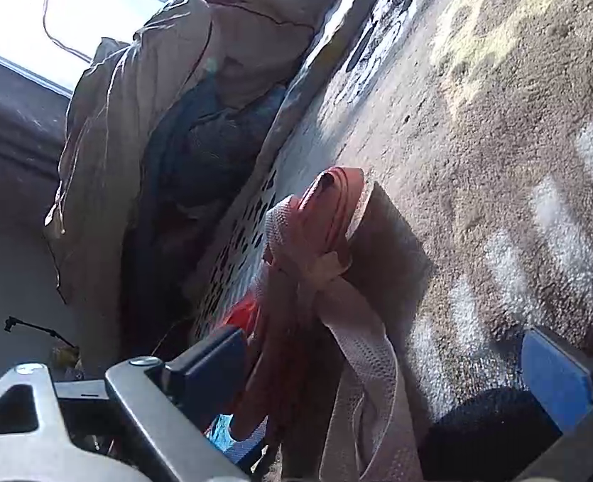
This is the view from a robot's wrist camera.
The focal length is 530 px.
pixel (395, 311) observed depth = 22.0 centimeters
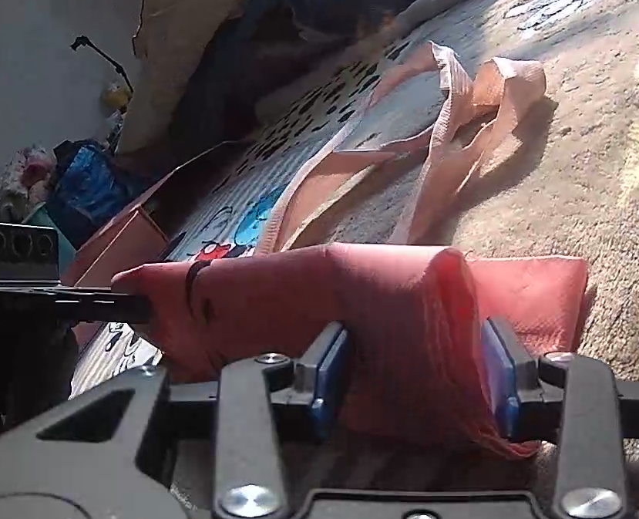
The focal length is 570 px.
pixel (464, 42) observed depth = 43.9 centimeters
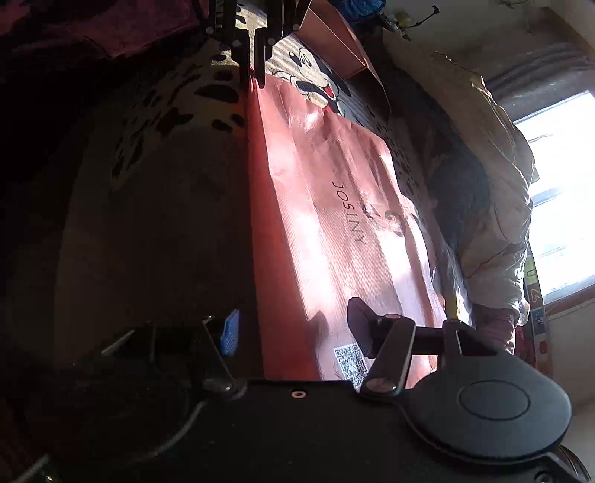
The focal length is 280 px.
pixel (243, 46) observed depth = 20.1 centimeters
